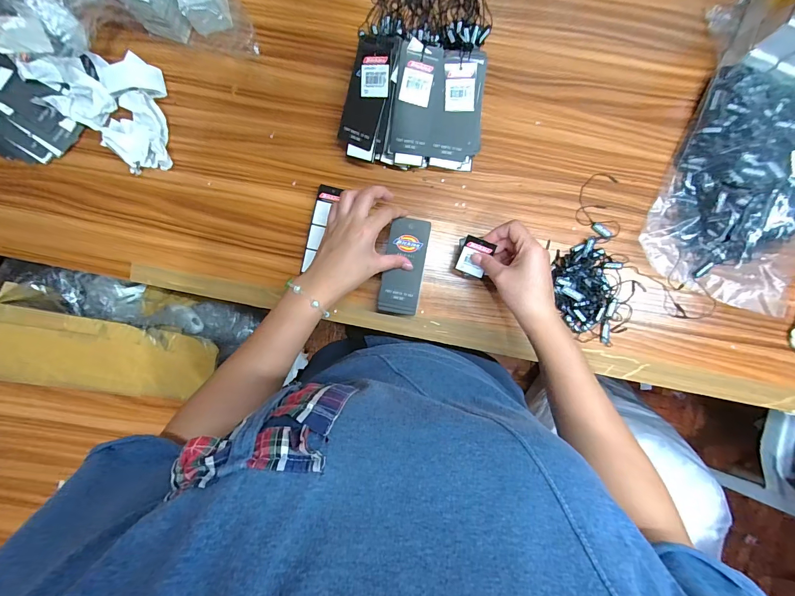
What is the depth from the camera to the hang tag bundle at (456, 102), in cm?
44.2
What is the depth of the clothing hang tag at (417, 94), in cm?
43.2
